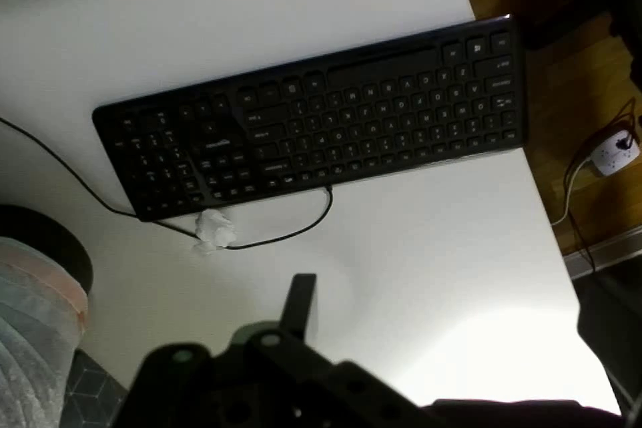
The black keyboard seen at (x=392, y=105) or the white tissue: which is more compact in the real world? The white tissue
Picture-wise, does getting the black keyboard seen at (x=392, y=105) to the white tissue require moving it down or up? Down
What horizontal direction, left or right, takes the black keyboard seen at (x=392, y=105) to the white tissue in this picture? Left
